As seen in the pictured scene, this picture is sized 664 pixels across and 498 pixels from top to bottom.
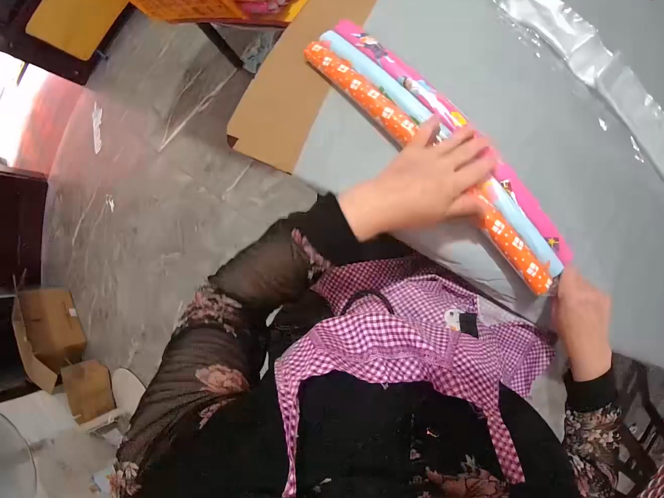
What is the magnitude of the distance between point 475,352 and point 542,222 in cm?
18.1

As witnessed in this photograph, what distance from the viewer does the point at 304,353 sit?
0.827ft

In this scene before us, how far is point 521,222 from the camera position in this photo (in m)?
0.315

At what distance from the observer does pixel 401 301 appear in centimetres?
39.2

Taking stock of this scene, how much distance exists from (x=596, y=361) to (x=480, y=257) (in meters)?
0.203

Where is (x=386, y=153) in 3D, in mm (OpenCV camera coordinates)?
(68, -121, 381)

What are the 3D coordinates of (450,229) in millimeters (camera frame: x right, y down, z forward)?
(148, -24, 371)

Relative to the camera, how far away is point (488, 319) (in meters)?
0.406

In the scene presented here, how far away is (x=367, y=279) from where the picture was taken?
0.450 metres

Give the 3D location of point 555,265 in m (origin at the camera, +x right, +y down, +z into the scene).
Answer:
(0.265, 0.019, 0.303)

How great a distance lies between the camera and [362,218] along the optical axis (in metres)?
0.302

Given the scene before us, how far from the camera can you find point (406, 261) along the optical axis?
0.481 metres

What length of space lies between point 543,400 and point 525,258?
695mm

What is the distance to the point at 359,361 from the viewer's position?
0.257 m

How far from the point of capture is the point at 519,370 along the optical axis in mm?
374
